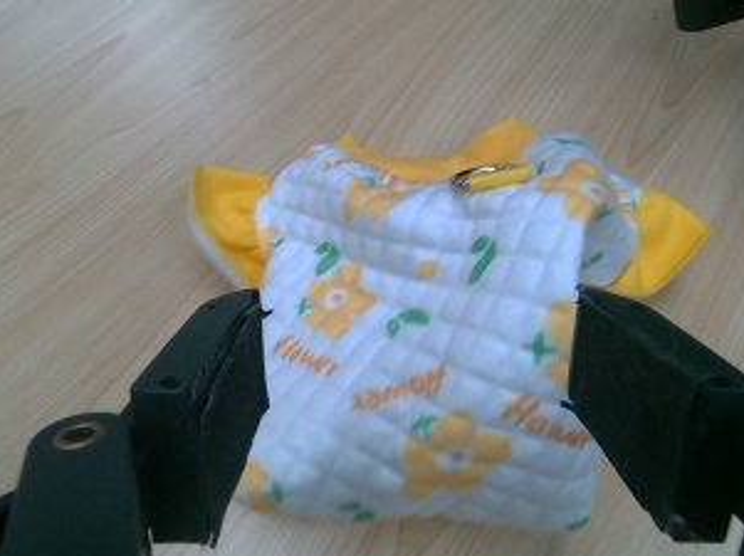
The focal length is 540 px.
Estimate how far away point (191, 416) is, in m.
0.069
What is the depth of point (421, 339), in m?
0.172
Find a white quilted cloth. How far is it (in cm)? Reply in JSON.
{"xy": [423, 275], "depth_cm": 18.0}
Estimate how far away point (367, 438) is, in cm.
16.8
